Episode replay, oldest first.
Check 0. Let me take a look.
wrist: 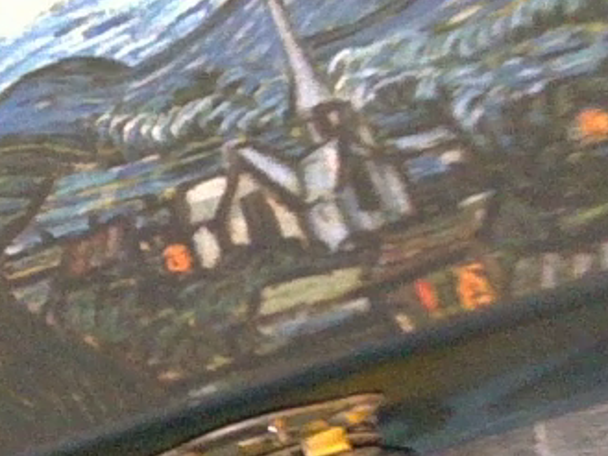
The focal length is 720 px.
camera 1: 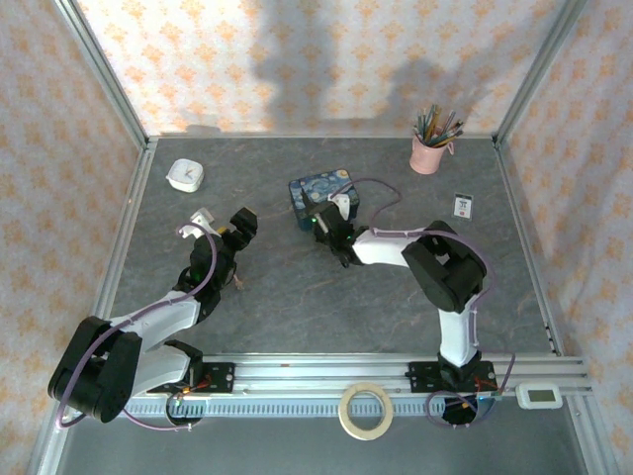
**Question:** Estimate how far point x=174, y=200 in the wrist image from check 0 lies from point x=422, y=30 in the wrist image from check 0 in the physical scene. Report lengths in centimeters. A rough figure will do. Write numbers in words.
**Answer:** Three centimetres

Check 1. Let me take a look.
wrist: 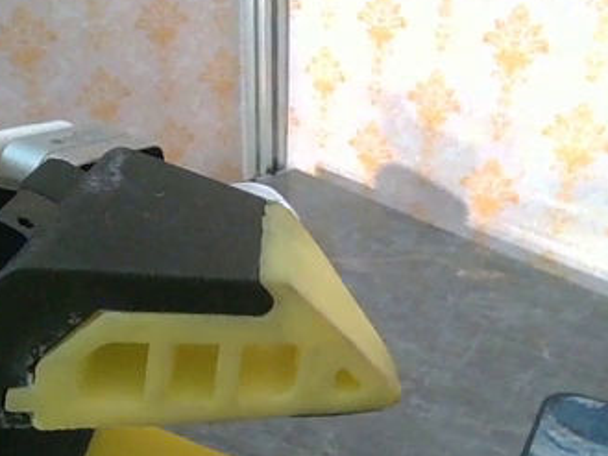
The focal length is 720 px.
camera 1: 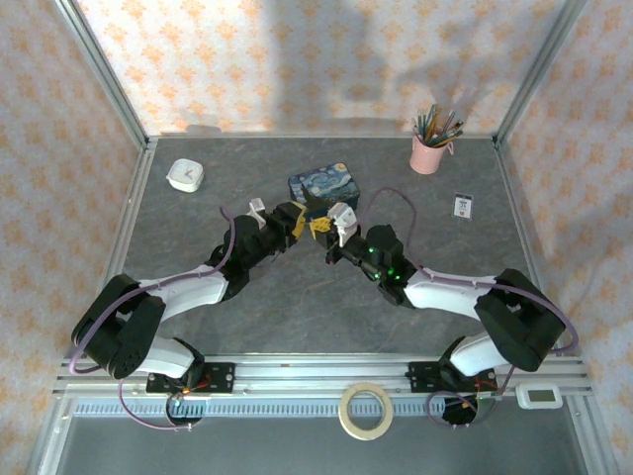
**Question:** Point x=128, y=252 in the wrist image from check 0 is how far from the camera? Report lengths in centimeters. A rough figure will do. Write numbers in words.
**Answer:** Six centimetres

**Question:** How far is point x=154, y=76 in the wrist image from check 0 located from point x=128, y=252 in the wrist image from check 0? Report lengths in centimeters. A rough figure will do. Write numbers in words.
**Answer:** Two centimetres

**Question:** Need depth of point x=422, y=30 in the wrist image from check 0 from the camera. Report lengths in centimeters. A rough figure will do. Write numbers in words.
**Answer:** Seven centimetres

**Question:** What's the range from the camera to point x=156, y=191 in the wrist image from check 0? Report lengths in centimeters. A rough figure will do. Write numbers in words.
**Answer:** Six centimetres

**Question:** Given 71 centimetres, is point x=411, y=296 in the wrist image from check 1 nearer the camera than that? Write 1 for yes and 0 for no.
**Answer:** 1

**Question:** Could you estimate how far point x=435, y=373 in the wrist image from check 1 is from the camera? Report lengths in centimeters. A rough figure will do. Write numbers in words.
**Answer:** Forty-six centimetres

